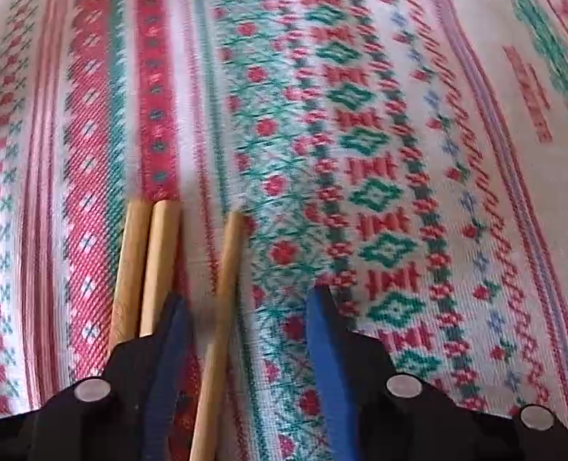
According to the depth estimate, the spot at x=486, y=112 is 14 centimeters from the camera.
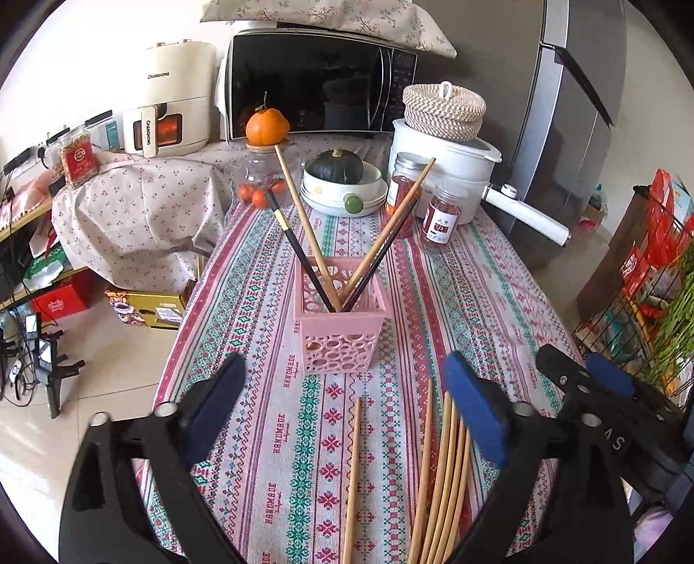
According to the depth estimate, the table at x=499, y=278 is 43 centimeters from the camera.
